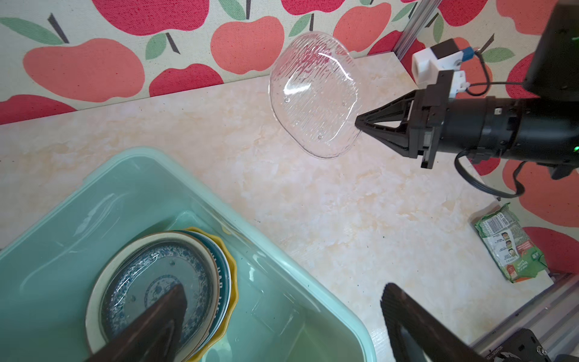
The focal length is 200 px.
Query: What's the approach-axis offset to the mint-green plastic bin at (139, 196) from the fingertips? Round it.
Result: 19 cm.
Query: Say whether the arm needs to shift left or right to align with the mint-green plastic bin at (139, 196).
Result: Left.
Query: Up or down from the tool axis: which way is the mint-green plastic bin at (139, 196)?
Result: Down.
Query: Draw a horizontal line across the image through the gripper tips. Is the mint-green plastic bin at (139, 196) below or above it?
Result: Above.
